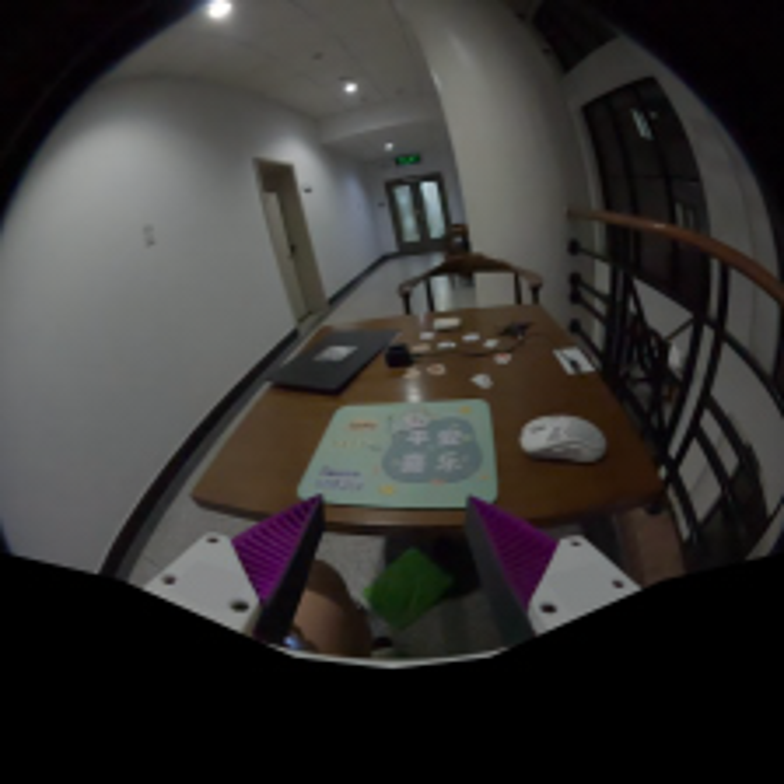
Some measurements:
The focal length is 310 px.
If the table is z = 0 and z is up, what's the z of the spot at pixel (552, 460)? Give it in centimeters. about 0.0 cm
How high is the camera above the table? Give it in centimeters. about 29.9 cm
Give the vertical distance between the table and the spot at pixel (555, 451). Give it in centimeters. about 1.8 cm
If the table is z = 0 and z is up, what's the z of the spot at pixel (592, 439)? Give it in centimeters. about 2.5 cm
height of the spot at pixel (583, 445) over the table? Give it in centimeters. about 2.6 cm
